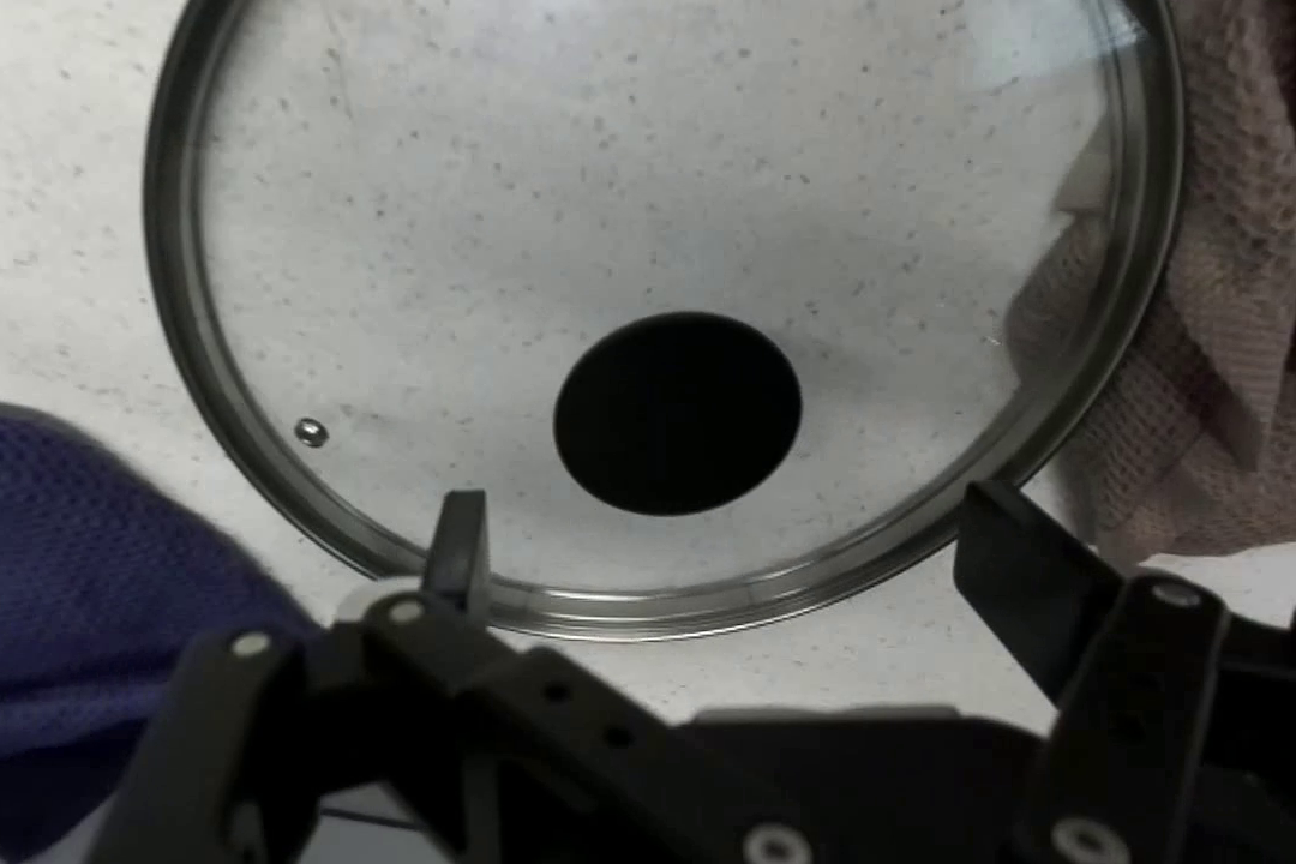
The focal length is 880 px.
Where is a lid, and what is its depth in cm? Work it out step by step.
Position in the image: (595, 253)
Opposite edges: (163, 319), (1138, 319)
Size in pixels = 1138 - 163 = 975 px
Real size ~ 27.7 cm
Distance from the camera = focal length * real size / size in pixels = 880 * 27.7 / 975 = 25.0 cm
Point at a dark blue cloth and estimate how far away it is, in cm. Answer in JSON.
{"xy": [4, 583], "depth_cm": 28.5}
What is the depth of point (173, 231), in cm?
24.0
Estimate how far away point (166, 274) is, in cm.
24.4
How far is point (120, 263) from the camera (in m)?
0.250
